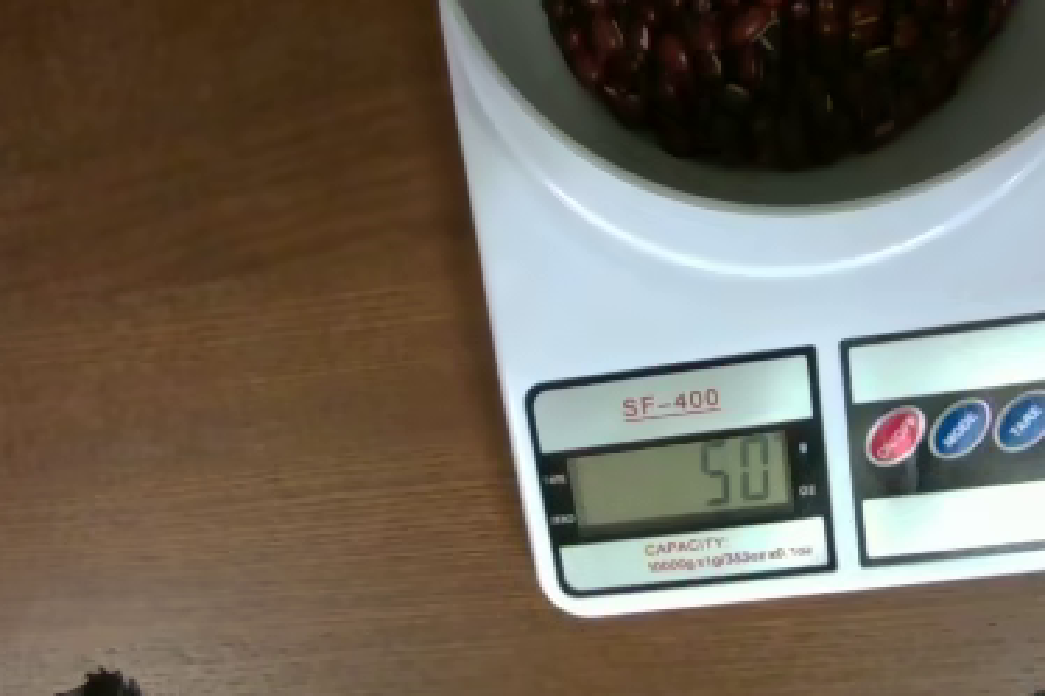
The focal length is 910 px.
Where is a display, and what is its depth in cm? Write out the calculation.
Pixel: (719, 476)
Endpoints: (574, 496), (788, 471)
Size in the image = sqrt((788 - 574)**2 + (496 - 471)**2) = 215 px
True size ~ 5.2 cm
Distance = focal length * true size / size in the image = 910 * 5.2 / 215 = 22.0 cm
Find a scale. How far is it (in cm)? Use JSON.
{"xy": [845, 401], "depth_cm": 20.9}
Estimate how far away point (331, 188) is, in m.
0.24
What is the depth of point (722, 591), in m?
0.22
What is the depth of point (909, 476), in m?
0.21
